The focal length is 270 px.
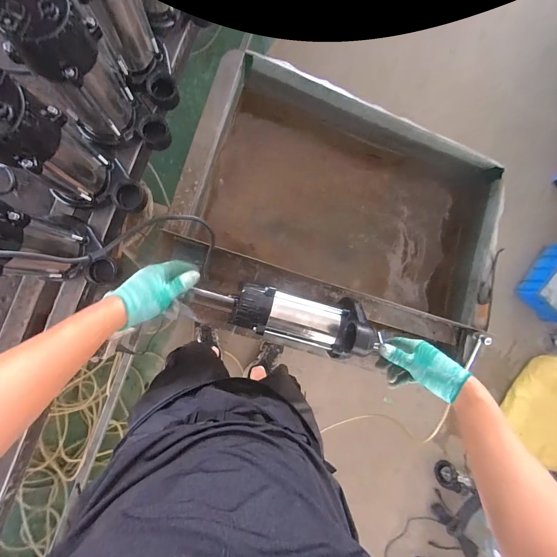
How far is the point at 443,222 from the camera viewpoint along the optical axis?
749mm

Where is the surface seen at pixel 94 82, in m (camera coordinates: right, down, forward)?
(-0.282, -0.299, 0.419)

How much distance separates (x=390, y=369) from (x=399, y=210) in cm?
46.2

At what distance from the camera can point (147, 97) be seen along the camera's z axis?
1.711ft

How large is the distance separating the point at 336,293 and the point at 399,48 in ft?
5.036

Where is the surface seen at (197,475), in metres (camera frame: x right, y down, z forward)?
(-0.081, 0.197, 0.274)

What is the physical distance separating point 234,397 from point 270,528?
198mm

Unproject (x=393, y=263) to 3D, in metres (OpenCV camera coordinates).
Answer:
(0.305, -0.039, 0.725)

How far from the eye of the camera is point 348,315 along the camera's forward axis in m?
0.503

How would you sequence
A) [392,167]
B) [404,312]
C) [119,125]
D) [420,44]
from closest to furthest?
[119,125]
[404,312]
[392,167]
[420,44]

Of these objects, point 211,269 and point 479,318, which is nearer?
point 211,269

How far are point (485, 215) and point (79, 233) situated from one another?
2.992 feet

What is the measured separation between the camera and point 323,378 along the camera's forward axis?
133.3 cm

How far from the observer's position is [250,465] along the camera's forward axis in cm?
30.1

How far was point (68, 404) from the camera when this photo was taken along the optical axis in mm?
1177

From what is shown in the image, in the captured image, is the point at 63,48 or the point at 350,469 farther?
the point at 350,469

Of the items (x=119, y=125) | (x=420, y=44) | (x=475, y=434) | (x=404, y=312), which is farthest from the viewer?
(x=420, y=44)

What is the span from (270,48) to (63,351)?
1546 millimetres

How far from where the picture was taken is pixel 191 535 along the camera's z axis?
0.195 metres

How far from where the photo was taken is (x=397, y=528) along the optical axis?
140.5 cm

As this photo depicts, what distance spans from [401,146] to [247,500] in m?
0.792

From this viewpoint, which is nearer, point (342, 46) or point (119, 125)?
point (119, 125)

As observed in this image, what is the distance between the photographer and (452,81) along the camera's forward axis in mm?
1531
